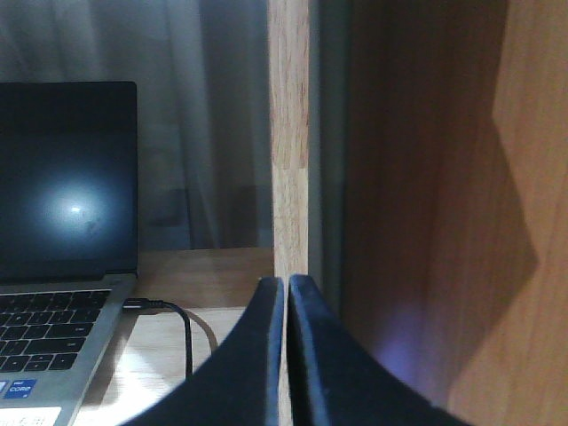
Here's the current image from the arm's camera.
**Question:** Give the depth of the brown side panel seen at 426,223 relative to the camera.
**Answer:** Depth: 451 mm.

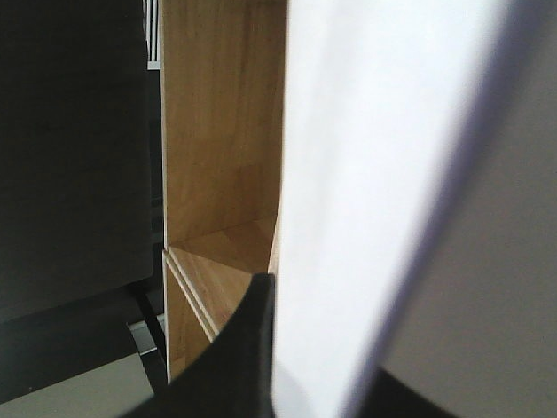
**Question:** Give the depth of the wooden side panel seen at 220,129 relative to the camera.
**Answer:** Depth: 648 mm.

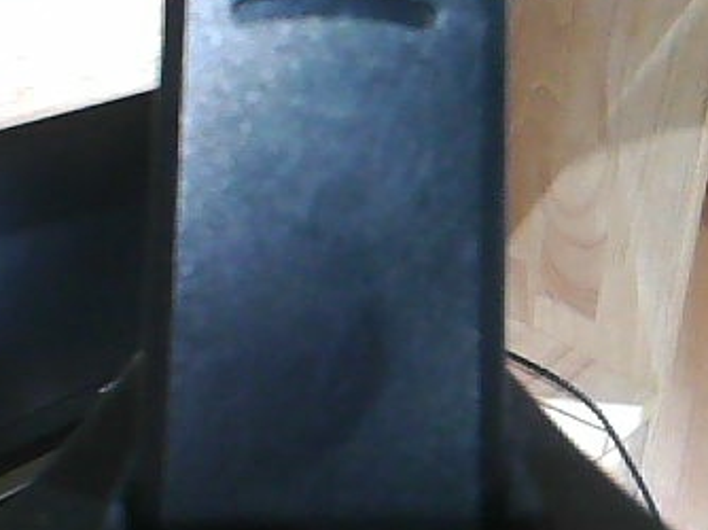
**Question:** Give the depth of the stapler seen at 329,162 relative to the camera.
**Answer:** Depth: 82 mm.

